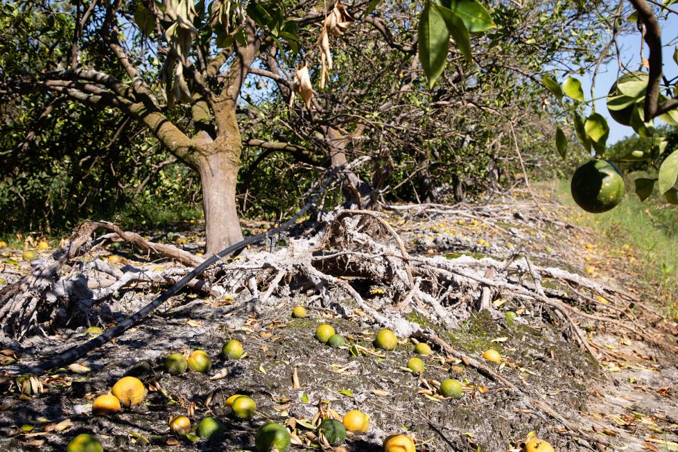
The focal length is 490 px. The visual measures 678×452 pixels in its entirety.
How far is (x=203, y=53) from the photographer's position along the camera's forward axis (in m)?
4.99

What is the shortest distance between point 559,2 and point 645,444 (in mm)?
6608

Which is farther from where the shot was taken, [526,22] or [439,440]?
[526,22]

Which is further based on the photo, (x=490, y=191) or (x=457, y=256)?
(x=490, y=191)

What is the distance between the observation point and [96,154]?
6.10 meters

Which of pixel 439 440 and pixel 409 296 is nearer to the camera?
pixel 439 440

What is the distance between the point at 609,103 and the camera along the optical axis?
1.06 m

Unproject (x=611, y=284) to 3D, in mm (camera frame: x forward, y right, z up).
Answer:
(6149, 3440, -739)

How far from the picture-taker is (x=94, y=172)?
6.29 meters

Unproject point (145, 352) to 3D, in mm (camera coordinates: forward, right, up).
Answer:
(2870, -1133, -743)

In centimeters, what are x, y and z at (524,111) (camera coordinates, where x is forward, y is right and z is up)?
(739, 280, 173)

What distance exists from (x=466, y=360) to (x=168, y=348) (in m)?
1.86

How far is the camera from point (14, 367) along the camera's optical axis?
265 cm

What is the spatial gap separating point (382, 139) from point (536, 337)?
111 inches

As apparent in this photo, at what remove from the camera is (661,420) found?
10.3ft

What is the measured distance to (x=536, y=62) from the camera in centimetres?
564

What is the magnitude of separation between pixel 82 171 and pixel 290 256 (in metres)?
3.80

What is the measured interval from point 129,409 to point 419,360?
5.33 feet

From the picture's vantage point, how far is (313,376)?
279cm

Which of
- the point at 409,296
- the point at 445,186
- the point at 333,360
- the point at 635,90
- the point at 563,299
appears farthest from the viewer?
the point at 445,186

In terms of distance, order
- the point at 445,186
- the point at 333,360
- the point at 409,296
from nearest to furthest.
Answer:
the point at 333,360, the point at 409,296, the point at 445,186

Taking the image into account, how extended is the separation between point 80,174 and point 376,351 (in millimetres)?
4842

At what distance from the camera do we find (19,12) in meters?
5.32
